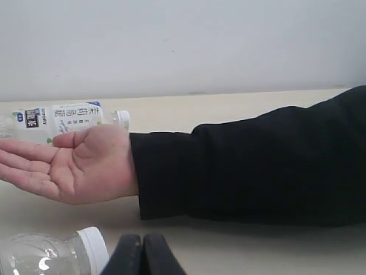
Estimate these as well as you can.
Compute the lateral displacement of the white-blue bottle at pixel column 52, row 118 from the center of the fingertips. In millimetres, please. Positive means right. -114
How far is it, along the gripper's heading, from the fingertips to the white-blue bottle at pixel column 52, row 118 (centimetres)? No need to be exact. 38
